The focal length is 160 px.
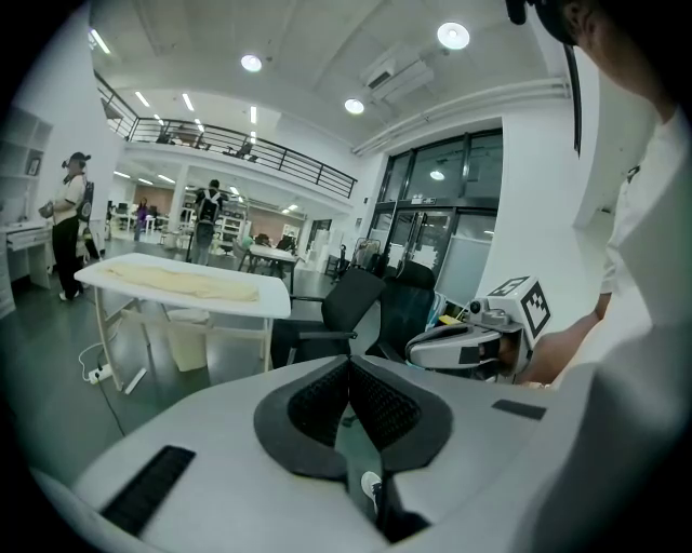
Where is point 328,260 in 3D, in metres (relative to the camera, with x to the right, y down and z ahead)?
(-0.737, -0.523, 5.940)

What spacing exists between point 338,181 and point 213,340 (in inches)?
234.64

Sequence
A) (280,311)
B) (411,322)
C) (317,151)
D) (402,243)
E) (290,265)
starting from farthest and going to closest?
1. (317,151)
2. (402,243)
3. (290,265)
4. (411,322)
5. (280,311)

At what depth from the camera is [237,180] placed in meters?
4.42

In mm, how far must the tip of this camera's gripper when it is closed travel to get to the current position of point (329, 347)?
1095

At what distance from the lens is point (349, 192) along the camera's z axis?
230.75 inches

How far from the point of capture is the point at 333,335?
0.86 m

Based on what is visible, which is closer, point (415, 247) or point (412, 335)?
point (412, 335)

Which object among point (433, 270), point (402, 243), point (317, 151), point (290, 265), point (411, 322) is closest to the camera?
point (411, 322)

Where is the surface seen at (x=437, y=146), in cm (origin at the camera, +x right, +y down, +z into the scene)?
(241.6, -350.5, 342.4)

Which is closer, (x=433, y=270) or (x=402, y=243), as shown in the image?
(x=433, y=270)

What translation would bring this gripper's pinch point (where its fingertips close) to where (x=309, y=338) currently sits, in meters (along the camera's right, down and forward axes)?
(-0.204, 0.272, 0.682)

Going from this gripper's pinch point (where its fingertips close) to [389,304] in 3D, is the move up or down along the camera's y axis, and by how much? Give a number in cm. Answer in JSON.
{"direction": "down", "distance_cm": 14.3}

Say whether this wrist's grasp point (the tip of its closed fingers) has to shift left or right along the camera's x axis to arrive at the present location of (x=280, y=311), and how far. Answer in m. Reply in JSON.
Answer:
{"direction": "left", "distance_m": 0.335}

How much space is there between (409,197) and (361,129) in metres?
3.37

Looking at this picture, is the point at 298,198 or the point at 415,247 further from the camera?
the point at 298,198

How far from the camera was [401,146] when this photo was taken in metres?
4.07

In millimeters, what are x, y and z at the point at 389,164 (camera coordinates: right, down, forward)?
(1417, -3783, 4879)

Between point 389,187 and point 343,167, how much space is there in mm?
1978

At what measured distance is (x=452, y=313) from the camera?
2837mm

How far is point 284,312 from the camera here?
746 mm

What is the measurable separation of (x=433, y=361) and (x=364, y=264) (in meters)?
4.61

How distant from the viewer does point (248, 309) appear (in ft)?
2.17

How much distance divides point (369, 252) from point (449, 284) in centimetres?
234.0

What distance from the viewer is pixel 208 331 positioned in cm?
80.8

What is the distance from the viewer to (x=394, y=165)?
486.1 cm

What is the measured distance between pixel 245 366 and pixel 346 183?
628.3 centimetres
